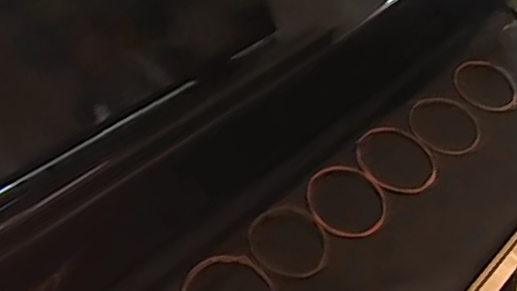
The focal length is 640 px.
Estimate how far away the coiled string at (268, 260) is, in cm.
50.8
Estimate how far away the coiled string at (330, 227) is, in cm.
54.8
